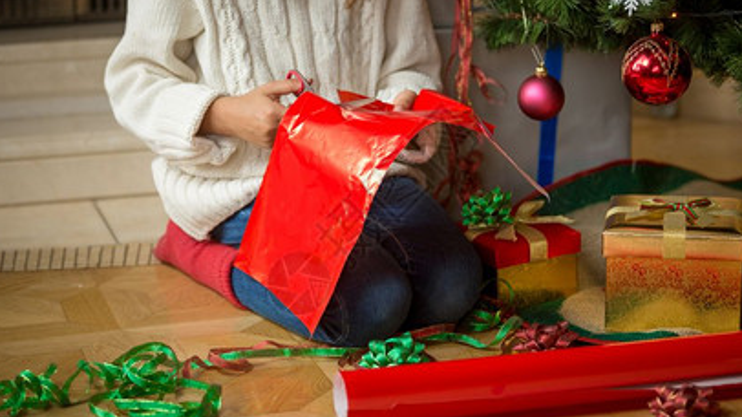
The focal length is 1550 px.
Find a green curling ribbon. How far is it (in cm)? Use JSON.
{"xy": [117, 394], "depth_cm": 178.8}
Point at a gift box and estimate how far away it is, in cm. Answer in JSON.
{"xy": [675, 262], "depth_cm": 189.8}
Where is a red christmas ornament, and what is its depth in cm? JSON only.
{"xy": [657, 68], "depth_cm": 189.8}
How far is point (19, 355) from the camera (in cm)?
195.3
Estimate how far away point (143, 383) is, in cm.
180.4
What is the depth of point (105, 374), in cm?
183.3
